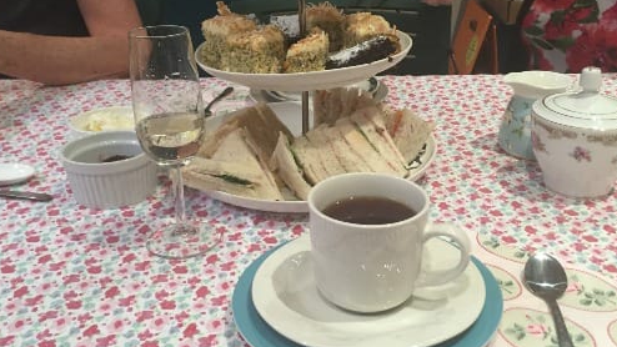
**Question:** How wide is the wine glass at <169, 125>, so I know how far to open the claw? Reply in plain English.
**Answer:** The width of the wine glass at <169, 125> is 59 mm.

**Question:** how long is the thing, the wine glass at <169, 125>
Reply in plain English.
**Answer:** The estimate for the length of the wine glass at <169, 125> is 201 mm.

**Question:** Tell me which of the wine glass at <169, 125> and the small white dish at <364, 331> sits nearer to the lens. Reply in plain English.
**Answer:** Between the wine glass at <169, 125> and the small white dish at <364, 331>, the one that comes first in depth is the small white dish.

**Question:** how big is the plate of sandwiches at <310, 157> lengthwise
Reply in plain English.
**Answer:** Measured along its longest side, the plate of sandwiches at <310, 157> is about 241 mm.

**Question:** How long would a straight line from the plate of sandwiches at <310, 157> to the wine glass at <169, 125> be? Reply in plain English.
**Answer:** The segment joining the plate of sandwiches at <310, 157> and the wine glass at <169, 125> has a length of 138 mm.

